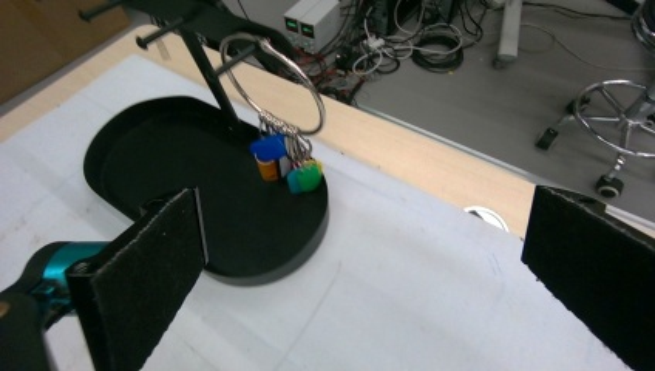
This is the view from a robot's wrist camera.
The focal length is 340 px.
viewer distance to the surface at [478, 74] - 1.4m.
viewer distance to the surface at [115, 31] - 1.7m.
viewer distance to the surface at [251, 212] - 0.3m.
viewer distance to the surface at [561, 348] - 0.3m.
